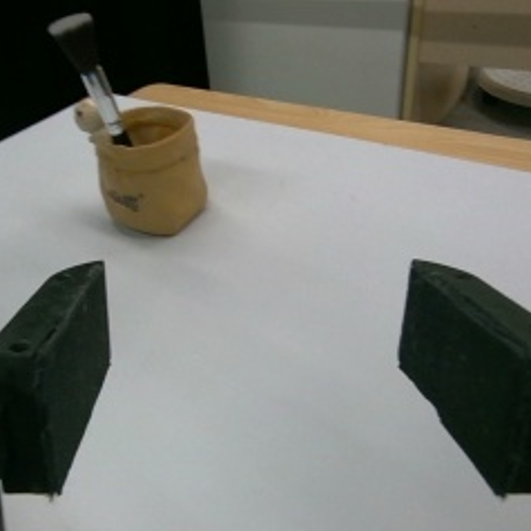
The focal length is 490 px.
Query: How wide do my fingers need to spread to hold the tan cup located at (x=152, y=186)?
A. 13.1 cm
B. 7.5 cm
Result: B.
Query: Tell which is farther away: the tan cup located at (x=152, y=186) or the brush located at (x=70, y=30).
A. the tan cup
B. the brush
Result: A.
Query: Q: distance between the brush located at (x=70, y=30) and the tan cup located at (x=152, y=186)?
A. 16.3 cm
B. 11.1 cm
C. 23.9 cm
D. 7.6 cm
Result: B.
